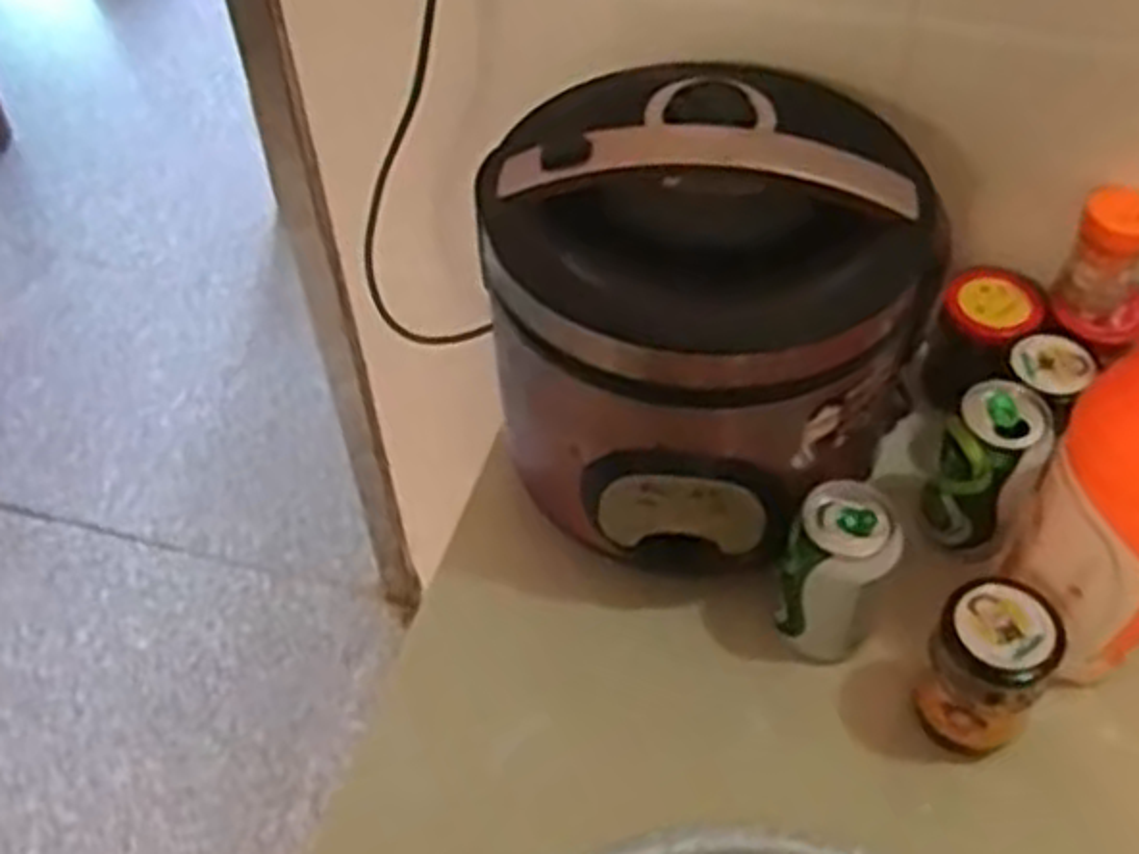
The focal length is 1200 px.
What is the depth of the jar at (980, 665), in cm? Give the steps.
Edges: (1030, 587), (938, 742)
Actual size ≈ 10.2 cm
Size in pixels = √((1030 − 938)² + (742 − 587)²) = 180 px
Depth = focal length × actual size ÷ size in pixels = 1200 × 10.2 ÷ 180 = 68.0 cm
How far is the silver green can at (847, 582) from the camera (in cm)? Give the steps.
Edges: (874, 486), (797, 654)
Actual size ≈ 11.0 cm
Size in pixels = √((874 − 797)² + (654 − 486)²) = 185 px
Depth = focal length × actual size ÷ size in pixels = 1200 × 11.0 ÷ 185 = 71.4 cm
